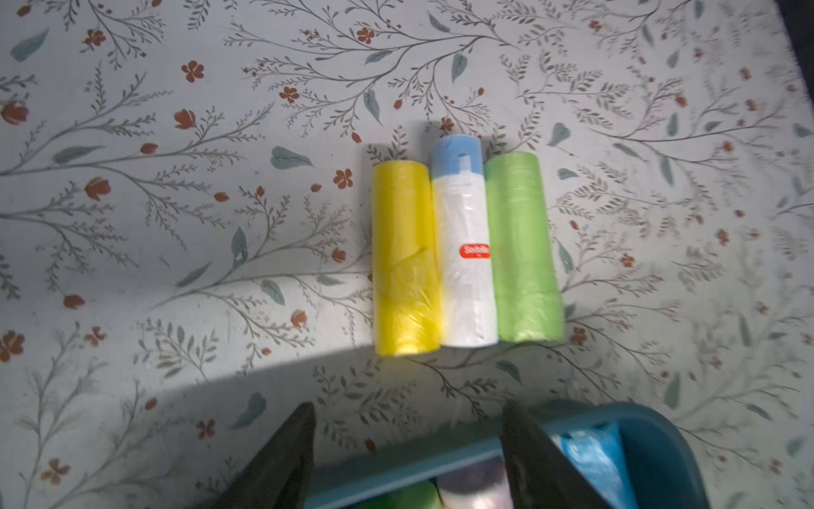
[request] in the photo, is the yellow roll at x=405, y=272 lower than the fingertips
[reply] no
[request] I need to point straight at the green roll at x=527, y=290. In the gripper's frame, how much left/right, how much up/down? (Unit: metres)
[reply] right by 0.085m and down by 0.024m
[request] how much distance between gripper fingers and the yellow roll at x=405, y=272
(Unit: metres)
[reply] about 0.103m
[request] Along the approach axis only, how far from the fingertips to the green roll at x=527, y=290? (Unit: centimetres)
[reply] about 10.5cm
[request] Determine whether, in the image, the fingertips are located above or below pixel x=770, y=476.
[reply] above
